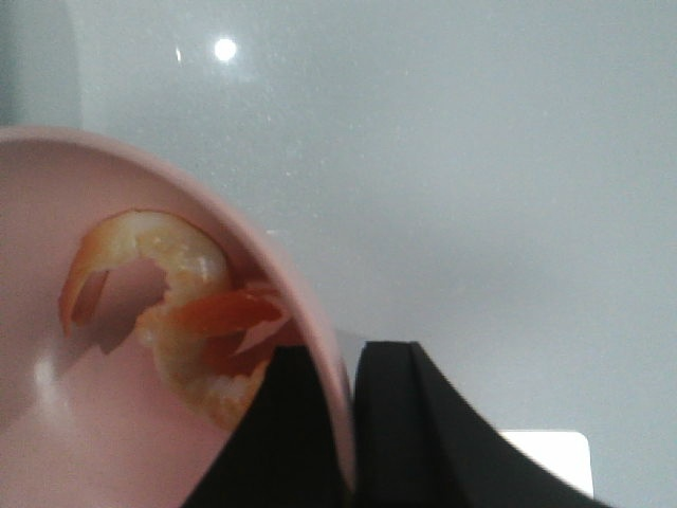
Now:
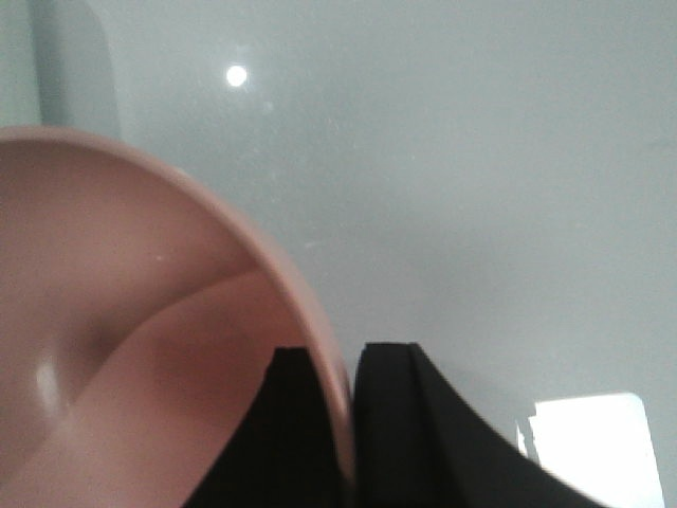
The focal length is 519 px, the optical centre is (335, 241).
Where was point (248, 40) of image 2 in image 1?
[248, 63]
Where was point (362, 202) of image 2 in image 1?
[368, 289]
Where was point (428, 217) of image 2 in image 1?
[448, 319]
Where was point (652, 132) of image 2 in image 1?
out of view
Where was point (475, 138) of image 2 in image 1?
[516, 229]
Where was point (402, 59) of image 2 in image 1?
[437, 118]
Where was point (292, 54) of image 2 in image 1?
[301, 90]
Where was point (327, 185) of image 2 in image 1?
[327, 261]
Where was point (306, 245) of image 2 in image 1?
hidden
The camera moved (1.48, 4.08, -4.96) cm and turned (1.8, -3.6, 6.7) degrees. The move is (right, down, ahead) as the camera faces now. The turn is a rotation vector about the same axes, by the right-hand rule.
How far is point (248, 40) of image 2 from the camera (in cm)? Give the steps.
Match in image 1: (248, 63)
Lens distortion: small
Corrected for the turn = (248, 63) rotated by (-1.8, 3.6, -6.7) degrees = (263, 92)
Shift in y = 92 − 40 = 52 px
Pixels from centre = 92 − 241 = -149 px
Depth = (focal length × move down − pixels from centre × move ahead) ÷ shift = (519 × 4.08 − (-149) × (-4.96)) ÷ 52 = (2117.52 − 739.04) ÷ 52 = 1378.48 ÷ 52 = 26.5 cm
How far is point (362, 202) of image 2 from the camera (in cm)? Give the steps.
Match in image 1: (368, 289)
Lens distortion: small
Corrected for the turn = (368, 289) rotated by (-1.8, 3.6, -6.7) degrees = (407, 300)
Shift in y = 300 − 202 = 98 px
Pixels from centre = 300 − 241 = 59 px
Depth = (focal length × move down − pixels from centre × move ahead) ÷ shift = (519 × 4.08 − 59 × (-4.96)) ÷ 98 = (2117.52 − (-292.64)) ÷ 98 = 2410.16 ÷ 98 = 24.6 cm
